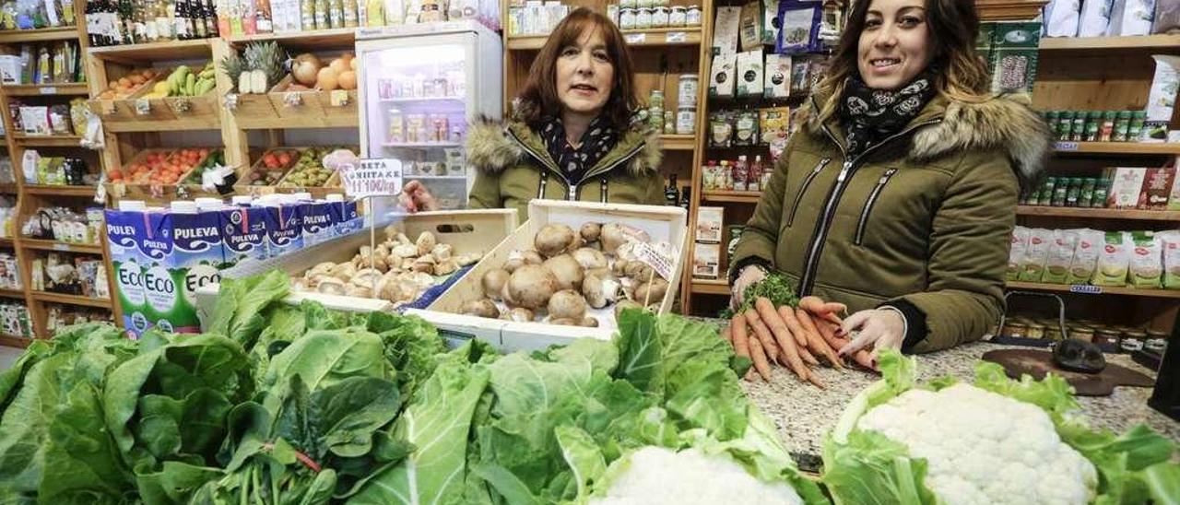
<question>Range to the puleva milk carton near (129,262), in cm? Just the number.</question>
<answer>89.7</answer>
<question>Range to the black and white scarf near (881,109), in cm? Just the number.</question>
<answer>113.6</answer>
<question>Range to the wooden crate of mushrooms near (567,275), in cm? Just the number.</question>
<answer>102.3</answer>
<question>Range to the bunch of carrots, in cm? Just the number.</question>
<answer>85.4</answer>
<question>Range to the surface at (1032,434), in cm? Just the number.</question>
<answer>55.5</answer>
